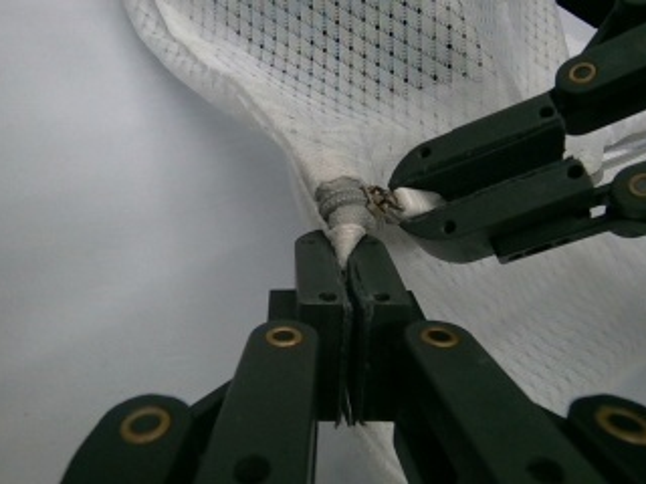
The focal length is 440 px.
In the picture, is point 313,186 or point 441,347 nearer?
point 441,347

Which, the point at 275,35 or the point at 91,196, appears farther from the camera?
the point at 275,35

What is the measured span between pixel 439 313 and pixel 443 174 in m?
0.079

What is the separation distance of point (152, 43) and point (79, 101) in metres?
0.045

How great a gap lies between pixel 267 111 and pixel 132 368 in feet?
0.322

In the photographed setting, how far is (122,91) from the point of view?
19.1cm

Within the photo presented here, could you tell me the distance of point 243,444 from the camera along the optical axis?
4.9cm

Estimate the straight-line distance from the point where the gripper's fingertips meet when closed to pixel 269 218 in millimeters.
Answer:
64

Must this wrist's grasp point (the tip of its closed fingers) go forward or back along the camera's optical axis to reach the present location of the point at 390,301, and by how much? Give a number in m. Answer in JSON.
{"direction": "back", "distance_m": 0.036}

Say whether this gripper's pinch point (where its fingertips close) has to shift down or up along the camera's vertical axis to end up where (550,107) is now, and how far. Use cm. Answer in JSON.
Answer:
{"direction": "up", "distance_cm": 3.8}

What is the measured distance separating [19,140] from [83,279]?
0.228 ft

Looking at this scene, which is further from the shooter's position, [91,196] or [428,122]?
[428,122]

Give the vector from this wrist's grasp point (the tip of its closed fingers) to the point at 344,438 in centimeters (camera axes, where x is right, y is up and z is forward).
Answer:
(0.4, -4.4, 0.1)

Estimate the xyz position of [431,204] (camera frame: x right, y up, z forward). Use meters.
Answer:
(0.026, 0.009, 0.109)

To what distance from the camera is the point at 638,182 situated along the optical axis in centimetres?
9.7

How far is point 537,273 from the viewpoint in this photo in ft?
0.633

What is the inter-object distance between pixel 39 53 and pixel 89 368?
6.16 inches

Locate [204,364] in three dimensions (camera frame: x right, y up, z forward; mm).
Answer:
(-36, -37, 129)

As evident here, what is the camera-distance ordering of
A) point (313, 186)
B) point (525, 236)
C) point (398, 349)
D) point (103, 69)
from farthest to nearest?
point (103, 69)
point (313, 186)
point (525, 236)
point (398, 349)

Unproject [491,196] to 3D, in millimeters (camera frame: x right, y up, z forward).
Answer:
(36, 10, 96)

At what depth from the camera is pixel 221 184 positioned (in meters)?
0.174

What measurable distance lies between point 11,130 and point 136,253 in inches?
2.98

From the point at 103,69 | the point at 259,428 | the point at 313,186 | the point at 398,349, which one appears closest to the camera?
the point at 259,428

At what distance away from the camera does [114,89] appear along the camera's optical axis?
0.623 feet

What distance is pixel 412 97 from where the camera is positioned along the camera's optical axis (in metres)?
0.203

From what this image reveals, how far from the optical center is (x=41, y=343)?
0.118 metres

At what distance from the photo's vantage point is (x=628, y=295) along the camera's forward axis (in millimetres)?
201
